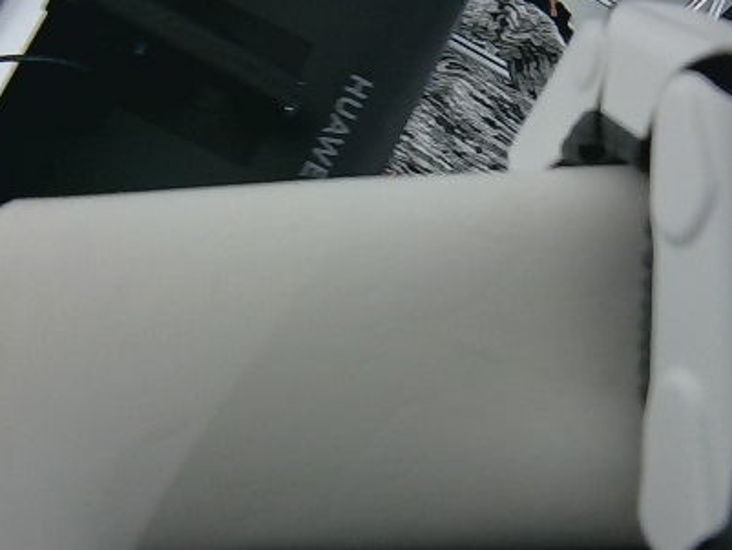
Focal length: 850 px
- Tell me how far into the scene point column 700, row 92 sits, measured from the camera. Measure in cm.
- 9 cm
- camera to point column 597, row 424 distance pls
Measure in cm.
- 10 cm
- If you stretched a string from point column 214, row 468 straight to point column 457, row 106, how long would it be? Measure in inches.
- 59 in
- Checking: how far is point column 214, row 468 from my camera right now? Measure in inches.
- 4 in
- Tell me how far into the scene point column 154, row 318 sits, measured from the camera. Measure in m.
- 0.11 m
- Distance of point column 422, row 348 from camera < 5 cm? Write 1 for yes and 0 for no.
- 0
